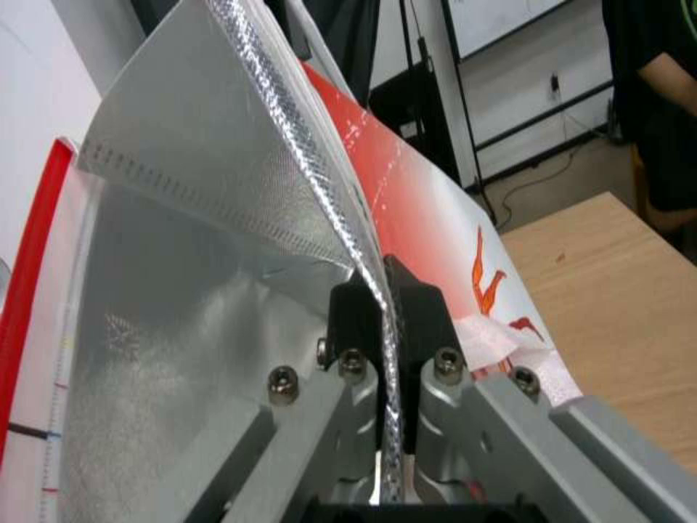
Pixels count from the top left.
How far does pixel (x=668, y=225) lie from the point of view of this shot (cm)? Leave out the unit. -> 129.2
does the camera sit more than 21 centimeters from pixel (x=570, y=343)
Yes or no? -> yes
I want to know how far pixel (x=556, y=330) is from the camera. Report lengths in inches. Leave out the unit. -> 18.1
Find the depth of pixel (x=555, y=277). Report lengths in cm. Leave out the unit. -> 53.1
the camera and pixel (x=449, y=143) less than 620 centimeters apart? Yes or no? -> yes
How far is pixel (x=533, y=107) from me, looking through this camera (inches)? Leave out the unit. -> 96.8
